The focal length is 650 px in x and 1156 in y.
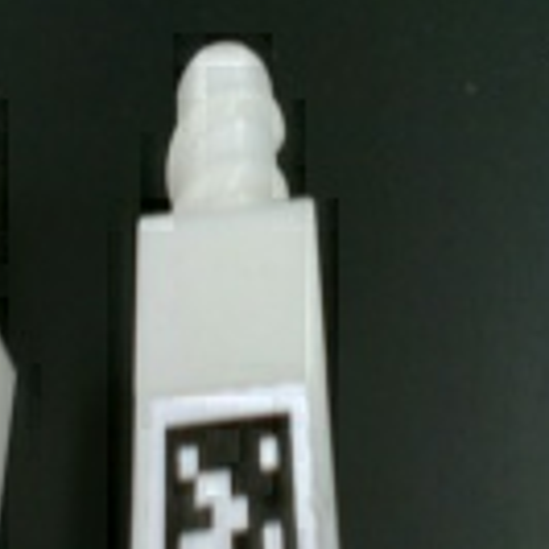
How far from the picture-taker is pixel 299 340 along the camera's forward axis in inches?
4.11

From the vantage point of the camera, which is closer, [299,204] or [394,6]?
[299,204]

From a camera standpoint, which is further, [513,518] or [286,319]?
[513,518]

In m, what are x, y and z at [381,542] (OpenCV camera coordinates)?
(0.020, 0.029, 0.125)

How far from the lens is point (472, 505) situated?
0.418 feet

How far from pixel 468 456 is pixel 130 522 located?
6.7 cm

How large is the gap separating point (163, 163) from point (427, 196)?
60mm

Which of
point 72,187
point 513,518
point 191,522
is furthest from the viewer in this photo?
point 72,187

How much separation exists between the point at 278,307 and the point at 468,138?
0.066 metres

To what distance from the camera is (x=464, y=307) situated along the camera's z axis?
0.140 meters

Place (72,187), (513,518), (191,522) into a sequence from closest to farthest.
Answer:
(191,522) < (513,518) < (72,187)

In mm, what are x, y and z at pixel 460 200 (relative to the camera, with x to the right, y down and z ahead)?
(41, -9, 147)

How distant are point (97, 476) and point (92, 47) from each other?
2.48 inches

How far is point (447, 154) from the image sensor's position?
5.93 inches

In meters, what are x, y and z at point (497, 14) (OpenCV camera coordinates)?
(0.054, -0.036, 0.162)

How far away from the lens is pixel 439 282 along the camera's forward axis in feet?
0.464

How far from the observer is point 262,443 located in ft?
0.325

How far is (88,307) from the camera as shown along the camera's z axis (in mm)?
139

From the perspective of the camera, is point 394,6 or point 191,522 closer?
point 191,522

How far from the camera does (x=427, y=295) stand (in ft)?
0.461

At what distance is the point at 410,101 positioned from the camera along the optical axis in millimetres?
155

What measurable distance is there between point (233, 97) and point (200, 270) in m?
0.027

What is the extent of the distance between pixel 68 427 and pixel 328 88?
0.242ft
